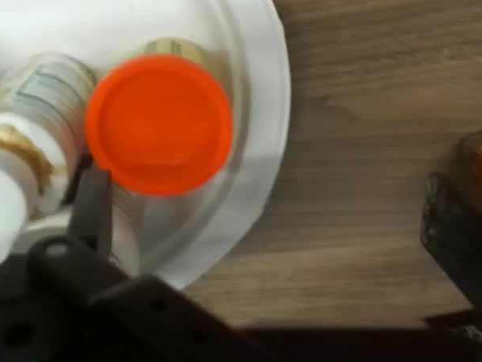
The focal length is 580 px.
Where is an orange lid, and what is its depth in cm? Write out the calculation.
Location: (158, 112)
Endpoints: (86, 124), (232, 124)
Apparent span = 232 - 86 = 146 px
Real span ≈ 4.9 cm
Depth = focal length · real span / apparent span = 580 · 4.9 / 146 = 19.5 cm
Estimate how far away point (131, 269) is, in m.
0.206
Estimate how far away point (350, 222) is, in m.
0.273
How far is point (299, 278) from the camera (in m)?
0.284
